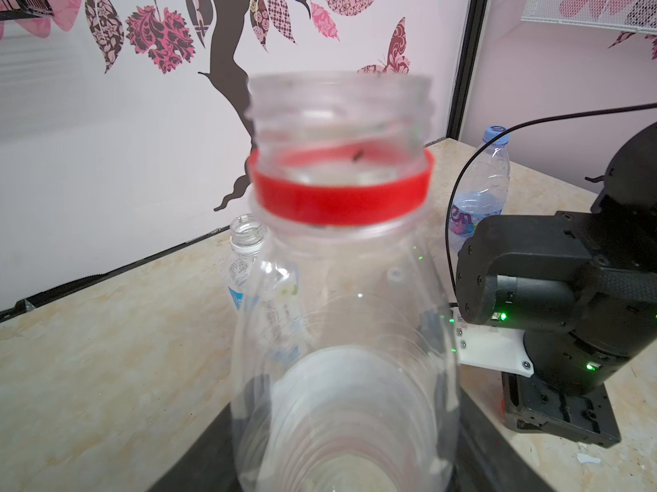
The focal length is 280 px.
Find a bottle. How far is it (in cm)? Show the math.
Pixel: (481, 193)
Endpoints: (458, 187), (503, 204)
Size in pixels = sqrt((503 - 458)^2 + (204 - 187)^2) = 48 px
Real size: about 7.0 cm
Depth = focal length * real size / size in pixels = 280 * 7.0 / 48 = 40.8 cm
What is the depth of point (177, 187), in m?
0.510
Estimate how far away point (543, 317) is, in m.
0.169
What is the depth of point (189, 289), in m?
0.442
